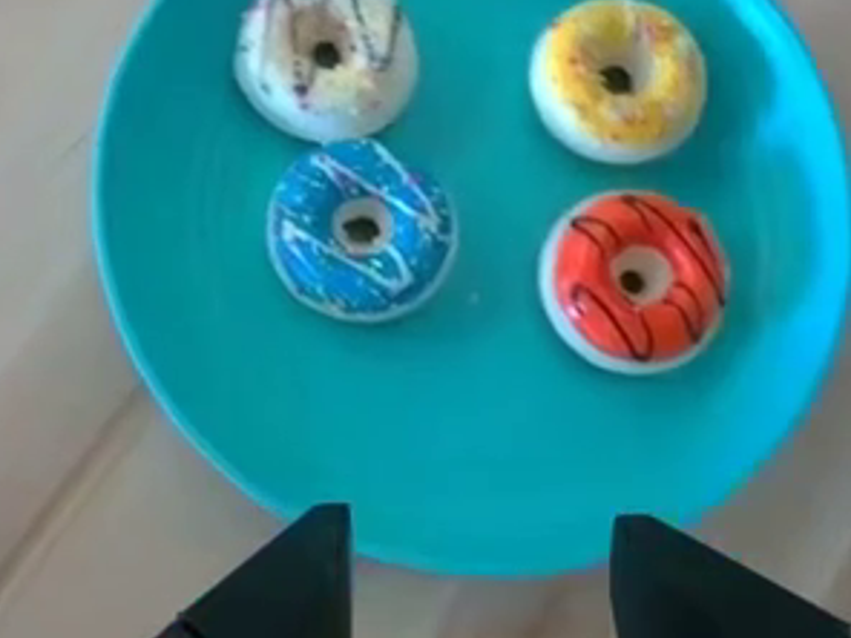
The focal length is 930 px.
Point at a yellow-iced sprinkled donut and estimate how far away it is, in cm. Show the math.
Pixel: (616, 61)
Edge pixels: (533, 80), (705, 80)
Size in the image = 705 − 533 = 172 px
True size ≈ 4.8 cm
Distance = focal length × true size ÷ size in the image = 930 × 4.8 ÷ 172 = 26.0 cm
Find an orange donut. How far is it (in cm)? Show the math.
Pixel: (636, 260)
Edge pixels: (544, 283), (728, 283)
Size in the image = 728 − 544 = 184 px
True size ≈ 4.9 cm
Distance = focal length × true size ÷ size in the image = 930 × 4.9 ÷ 184 = 24.8 cm
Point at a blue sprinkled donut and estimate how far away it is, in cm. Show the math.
Pixel: (360, 216)
Edge pixels: (279, 180), (433, 286)
Size in the image = √((433 − 279)² + (286 − 180)²) = 187 px
True size ≈ 4.8 cm
Distance = focal length × true size ÷ size in the image = 930 × 4.8 ÷ 187 = 23.9 cm
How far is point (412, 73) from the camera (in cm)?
25.2
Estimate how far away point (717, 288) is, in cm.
24.5
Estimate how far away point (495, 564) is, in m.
0.222
